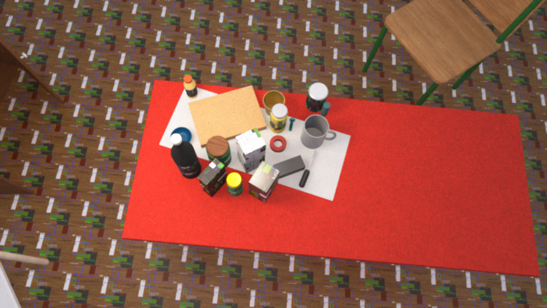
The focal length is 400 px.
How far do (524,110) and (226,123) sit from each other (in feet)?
6.09

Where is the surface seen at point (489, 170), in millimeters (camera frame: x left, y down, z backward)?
(-819, 64, -1515)

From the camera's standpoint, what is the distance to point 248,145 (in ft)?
4.20

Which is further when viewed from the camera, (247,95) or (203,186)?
(247,95)

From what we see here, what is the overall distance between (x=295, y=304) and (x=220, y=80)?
128.1 cm

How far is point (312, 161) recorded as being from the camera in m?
1.50

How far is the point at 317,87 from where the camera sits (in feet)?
4.84

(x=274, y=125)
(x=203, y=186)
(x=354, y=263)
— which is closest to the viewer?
(x=203, y=186)

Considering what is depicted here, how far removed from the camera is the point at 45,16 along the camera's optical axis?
7.902 ft

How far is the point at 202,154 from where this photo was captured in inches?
58.40

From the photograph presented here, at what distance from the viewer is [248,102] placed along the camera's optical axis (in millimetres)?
1528

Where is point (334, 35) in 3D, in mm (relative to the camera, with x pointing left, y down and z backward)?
(-377, -725, -2458)

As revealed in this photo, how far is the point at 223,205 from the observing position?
56.06 inches

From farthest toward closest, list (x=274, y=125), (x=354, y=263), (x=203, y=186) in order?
(x=354, y=263), (x=274, y=125), (x=203, y=186)

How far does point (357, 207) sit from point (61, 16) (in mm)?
2119

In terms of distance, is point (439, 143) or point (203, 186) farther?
point (439, 143)

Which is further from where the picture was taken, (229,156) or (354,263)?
(354,263)

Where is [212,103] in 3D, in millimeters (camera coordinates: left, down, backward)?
(233, -191, -1520)

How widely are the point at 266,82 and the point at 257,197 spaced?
107.3 cm

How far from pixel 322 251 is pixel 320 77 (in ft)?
4.10

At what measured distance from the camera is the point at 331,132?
1430 mm

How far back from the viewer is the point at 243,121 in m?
1.50

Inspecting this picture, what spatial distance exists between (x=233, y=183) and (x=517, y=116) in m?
1.17
